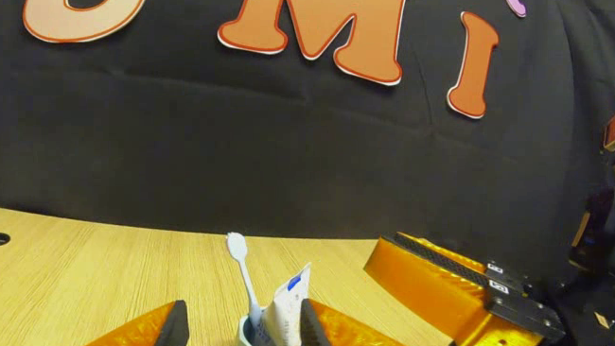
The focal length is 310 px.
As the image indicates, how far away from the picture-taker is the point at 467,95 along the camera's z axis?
2.414 feet

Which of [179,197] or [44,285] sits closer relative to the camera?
[44,285]

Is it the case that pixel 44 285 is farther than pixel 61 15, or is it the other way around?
pixel 61 15

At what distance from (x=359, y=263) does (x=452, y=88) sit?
0.552 meters

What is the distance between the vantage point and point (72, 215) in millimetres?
483

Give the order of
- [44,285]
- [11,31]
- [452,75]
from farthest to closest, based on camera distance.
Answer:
[452,75]
[11,31]
[44,285]

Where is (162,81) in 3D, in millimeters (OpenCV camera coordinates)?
(-259, -197, 490)

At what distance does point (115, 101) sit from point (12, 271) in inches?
15.35

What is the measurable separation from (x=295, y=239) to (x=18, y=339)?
1.887ft

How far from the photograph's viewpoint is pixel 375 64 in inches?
24.54

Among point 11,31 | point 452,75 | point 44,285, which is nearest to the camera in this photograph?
point 44,285

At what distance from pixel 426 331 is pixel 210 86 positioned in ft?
1.974

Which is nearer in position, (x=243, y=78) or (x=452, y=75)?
(x=243, y=78)

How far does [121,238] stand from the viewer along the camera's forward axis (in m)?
0.474

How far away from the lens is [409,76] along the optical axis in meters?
0.663

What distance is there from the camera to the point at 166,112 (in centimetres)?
50.7

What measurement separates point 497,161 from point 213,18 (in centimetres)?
90.3

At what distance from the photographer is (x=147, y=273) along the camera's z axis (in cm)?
38.9

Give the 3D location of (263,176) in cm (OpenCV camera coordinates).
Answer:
(-8.8, 0.7, 60.6)

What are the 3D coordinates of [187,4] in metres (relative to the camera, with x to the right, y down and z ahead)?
(-0.206, -0.373, 0.462)

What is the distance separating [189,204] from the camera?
1.861ft

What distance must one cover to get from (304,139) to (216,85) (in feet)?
0.698

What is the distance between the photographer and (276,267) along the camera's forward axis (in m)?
0.515
